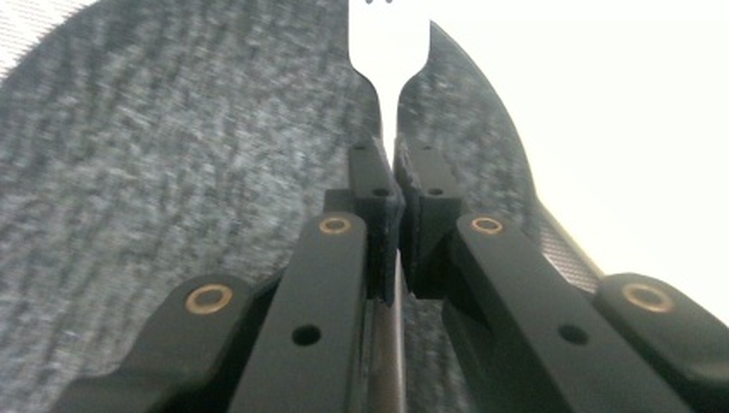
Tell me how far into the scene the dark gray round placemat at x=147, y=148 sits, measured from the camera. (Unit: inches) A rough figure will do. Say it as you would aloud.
six inches
